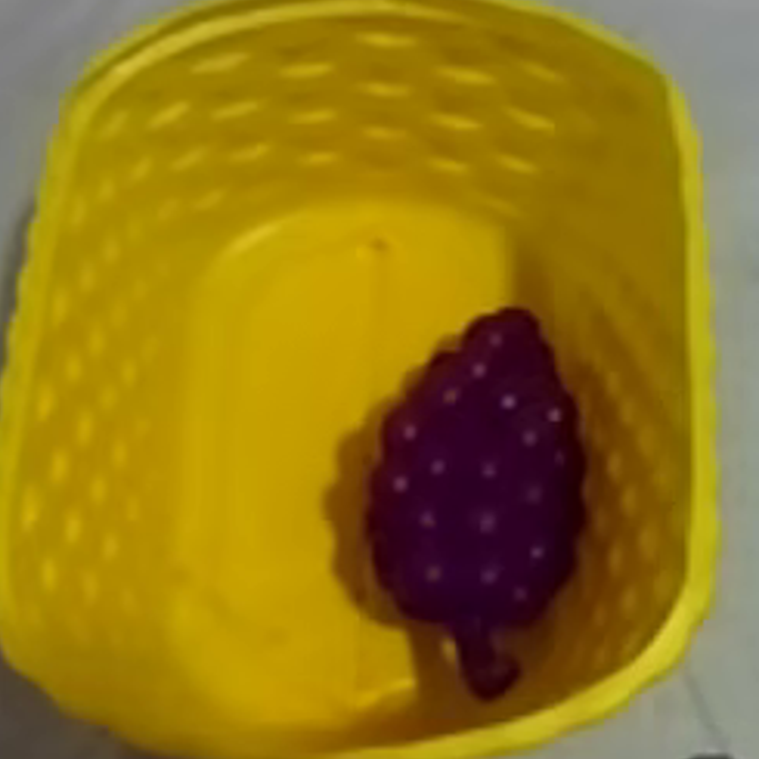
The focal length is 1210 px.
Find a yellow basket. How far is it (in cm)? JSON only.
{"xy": [370, 159], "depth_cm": 42.1}
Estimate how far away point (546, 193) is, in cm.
41.2
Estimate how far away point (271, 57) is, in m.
0.363
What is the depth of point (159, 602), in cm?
39.0
